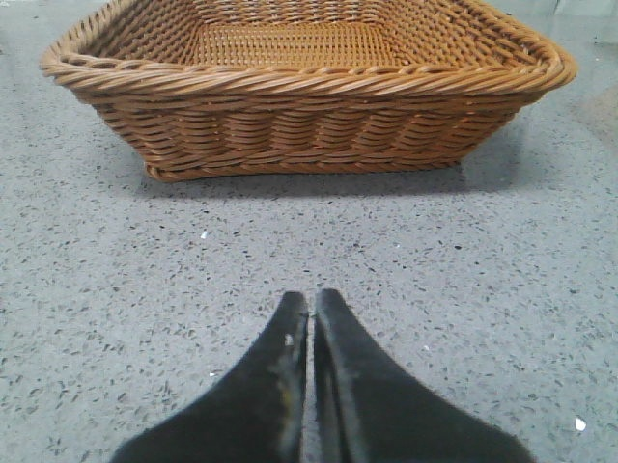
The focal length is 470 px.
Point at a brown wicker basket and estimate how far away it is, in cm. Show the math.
Position in the image: (309, 82)
Edge pixels: (71, 91), (549, 91)
Apparent span = 549 - 71 = 478 px
True span: about 20.7 cm
Distance = focal length * true span / apparent span = 470 * 20.7 / 478 = 20.4 cm
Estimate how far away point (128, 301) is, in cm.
18.3
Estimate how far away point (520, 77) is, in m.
0.204
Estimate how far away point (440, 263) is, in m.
0.204
